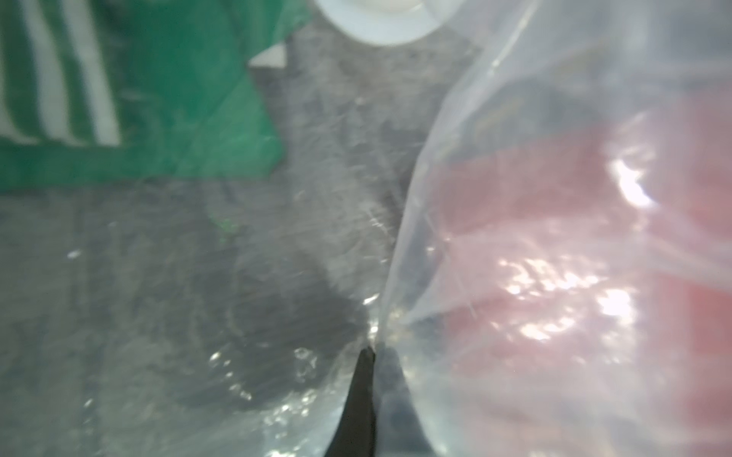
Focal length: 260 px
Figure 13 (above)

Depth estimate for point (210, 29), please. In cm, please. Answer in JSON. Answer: {"result_cm": 8.0}
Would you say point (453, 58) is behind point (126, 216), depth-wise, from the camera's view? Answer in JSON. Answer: {"result": true}
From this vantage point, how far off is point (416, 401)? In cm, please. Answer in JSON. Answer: {"result_cm": 10.8}
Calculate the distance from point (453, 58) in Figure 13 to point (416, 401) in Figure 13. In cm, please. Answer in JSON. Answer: {"result_cm": 13.4}
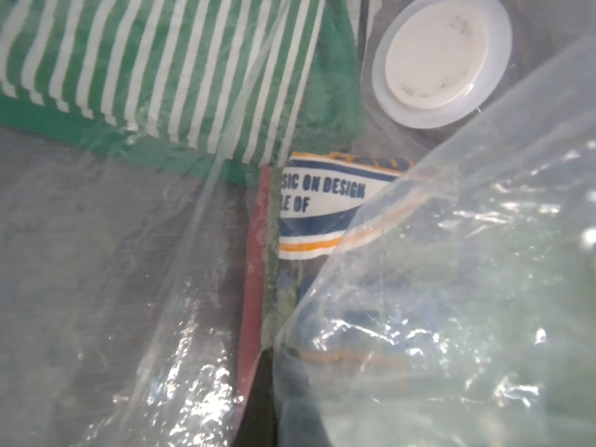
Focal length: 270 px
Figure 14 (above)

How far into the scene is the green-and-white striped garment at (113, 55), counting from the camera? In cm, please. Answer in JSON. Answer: {"result_cm": 11.0}
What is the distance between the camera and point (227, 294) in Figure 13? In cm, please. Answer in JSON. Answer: {"result_cm": 9.2}
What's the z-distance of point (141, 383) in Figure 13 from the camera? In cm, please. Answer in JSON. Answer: {"result_cm": 8.8}
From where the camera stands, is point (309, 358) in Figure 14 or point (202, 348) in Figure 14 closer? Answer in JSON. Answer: {"result": "point (309, 358) in Figure 14"}
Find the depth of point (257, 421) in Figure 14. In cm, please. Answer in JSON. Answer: {"result_cm": 6.4}
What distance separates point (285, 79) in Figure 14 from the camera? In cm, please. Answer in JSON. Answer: {"result_cm": 13.7}
